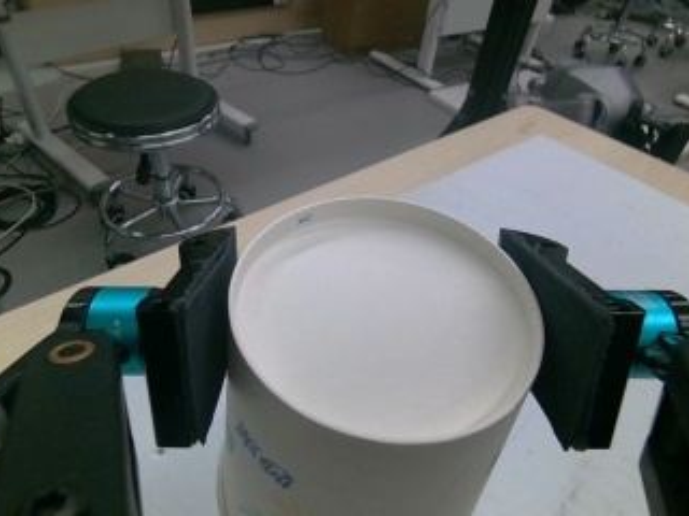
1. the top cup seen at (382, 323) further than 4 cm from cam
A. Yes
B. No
A
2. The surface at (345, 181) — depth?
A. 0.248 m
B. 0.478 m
B
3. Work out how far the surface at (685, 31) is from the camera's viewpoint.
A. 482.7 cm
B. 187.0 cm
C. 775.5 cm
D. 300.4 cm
D
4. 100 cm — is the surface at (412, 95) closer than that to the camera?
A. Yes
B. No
B
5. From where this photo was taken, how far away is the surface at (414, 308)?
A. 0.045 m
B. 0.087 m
B
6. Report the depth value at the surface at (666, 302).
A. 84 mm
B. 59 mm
A
